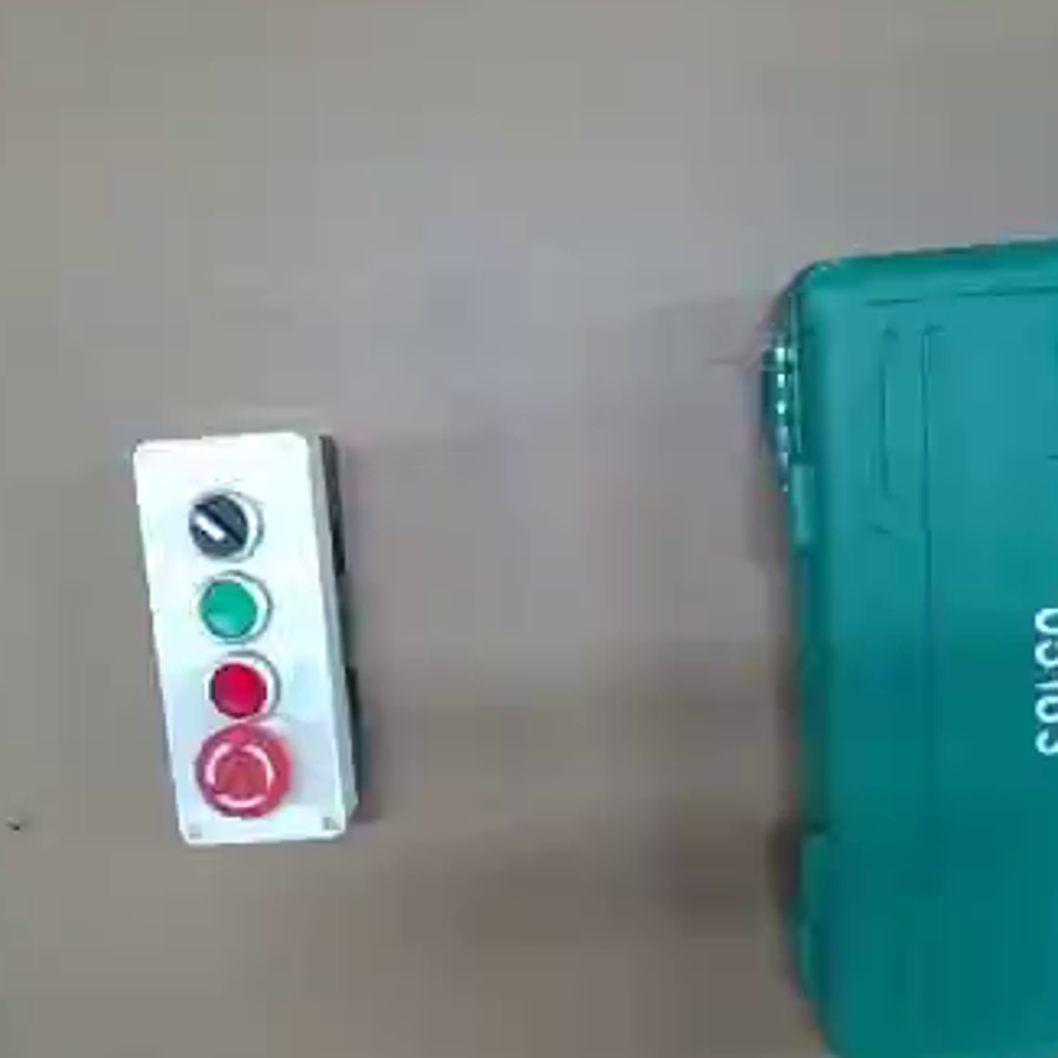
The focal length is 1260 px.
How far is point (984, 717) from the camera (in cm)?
51.6
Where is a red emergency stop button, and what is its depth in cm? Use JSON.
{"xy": [239, 769], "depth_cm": 50.9}
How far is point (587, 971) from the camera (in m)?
0.615
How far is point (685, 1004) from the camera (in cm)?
61.8
